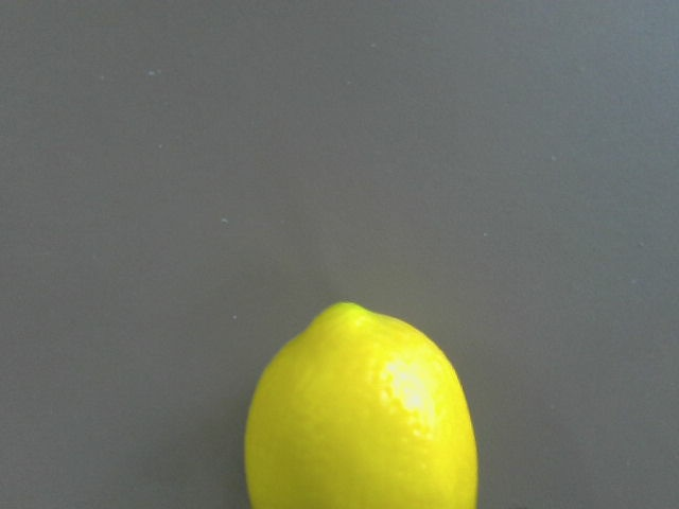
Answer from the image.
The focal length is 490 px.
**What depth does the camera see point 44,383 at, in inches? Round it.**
7 inches.

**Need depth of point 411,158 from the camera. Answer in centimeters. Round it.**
Point 411,158 sits about 18 centimeters away.

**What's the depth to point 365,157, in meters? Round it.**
I'd say 0.18 meters.

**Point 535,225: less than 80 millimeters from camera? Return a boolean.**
False

